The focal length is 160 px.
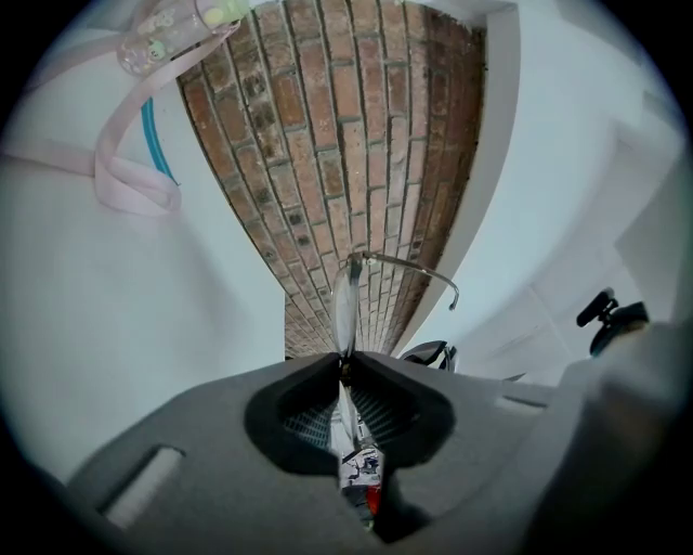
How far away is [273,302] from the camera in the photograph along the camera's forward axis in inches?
20.41

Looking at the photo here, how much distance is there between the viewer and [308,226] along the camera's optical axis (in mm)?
454

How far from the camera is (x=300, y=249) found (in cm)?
51.2

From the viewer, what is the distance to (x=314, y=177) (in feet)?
1.166

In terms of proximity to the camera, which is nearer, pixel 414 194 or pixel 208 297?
pixel 208 297

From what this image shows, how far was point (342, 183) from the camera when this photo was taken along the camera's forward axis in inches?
15.17

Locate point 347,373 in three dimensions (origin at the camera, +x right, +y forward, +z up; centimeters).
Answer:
(0.0, 10.0, -6.4)

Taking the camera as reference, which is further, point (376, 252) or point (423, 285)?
point (423, 285)

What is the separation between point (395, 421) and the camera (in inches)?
2.42

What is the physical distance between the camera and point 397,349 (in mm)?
1790

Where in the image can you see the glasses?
[345,298]

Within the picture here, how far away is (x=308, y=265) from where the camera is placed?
573 millimetres

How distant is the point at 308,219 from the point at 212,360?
397 millimetres

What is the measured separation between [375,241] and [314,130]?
38.2cm

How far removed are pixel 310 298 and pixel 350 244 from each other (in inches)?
13.06

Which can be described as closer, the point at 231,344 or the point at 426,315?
the point at 231,344

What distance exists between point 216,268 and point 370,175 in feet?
1.388

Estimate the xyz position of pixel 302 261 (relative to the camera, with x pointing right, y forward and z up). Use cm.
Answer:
(-15.6, 55.4, 5.4)
